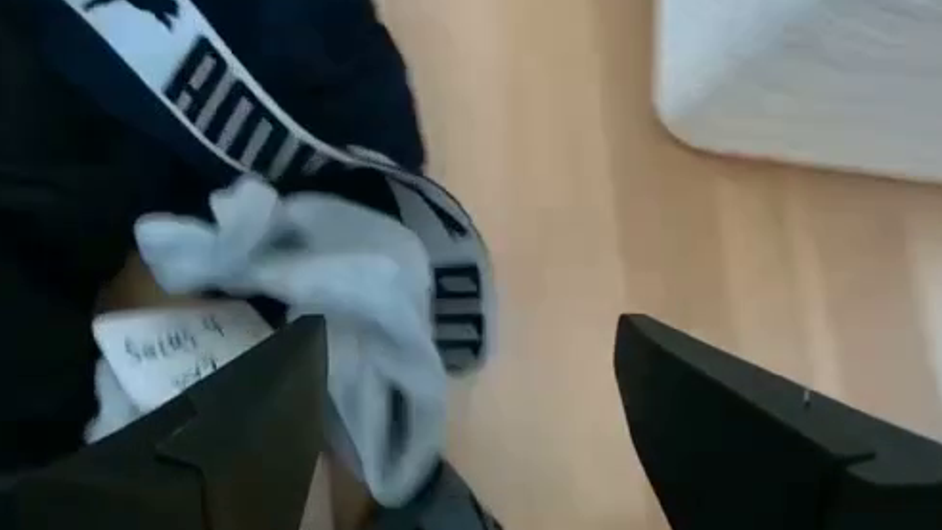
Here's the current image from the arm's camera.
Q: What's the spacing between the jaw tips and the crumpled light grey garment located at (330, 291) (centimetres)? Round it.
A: 6
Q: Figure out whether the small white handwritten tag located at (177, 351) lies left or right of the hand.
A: left
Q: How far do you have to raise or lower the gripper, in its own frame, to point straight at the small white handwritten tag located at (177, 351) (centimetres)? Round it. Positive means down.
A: 3
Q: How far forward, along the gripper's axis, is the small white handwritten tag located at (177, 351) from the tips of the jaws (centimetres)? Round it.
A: 5
